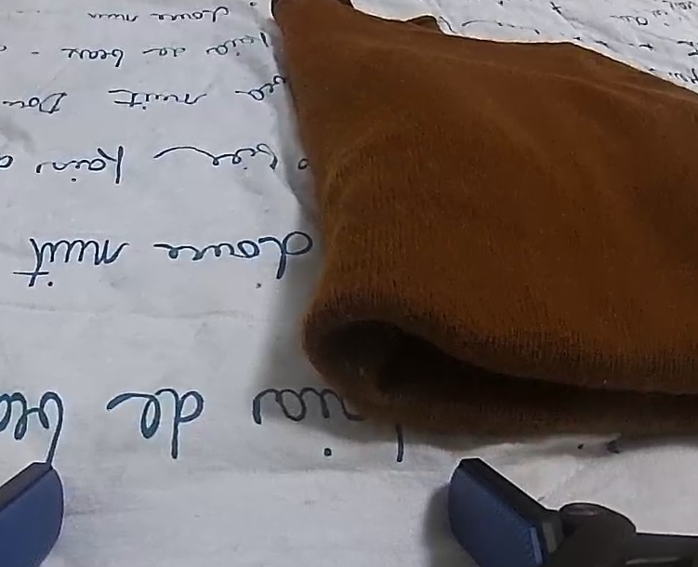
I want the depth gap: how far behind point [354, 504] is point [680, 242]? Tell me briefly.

by 3.7 centimeters

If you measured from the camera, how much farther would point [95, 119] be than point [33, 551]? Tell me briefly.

Point [95, 119] is 17.3 centimeters farther back.

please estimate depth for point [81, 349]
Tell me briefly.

Around 17.5 centimeters.

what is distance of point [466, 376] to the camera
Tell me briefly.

Point [466, 376] sits about 15.9 centimeters away.

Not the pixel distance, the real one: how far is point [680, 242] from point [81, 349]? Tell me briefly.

Somewhere around 17.0 centimeters.

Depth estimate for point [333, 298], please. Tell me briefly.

It's 14.7 centimeters away.

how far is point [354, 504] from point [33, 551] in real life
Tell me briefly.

Just about 6.8 centimeters.

